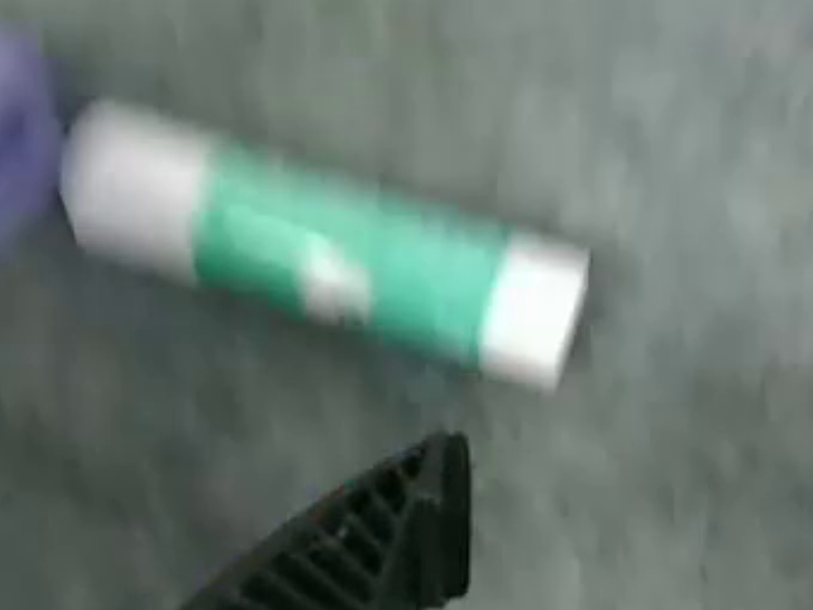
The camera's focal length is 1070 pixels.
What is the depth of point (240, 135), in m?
0.187
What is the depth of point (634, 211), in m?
0.184
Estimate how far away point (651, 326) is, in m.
0.181
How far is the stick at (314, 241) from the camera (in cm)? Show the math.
Actual span ≈ 8.7 cm
Edge pixels: (62, 163), (578, 324)
Span in pixels = sqrt((578 - 62)^2 + (324 - 163)^2) = 541 px
Depth = focal length * actual span / span in pixels = 1070 * 8.7 / 541 = 17.2 cm
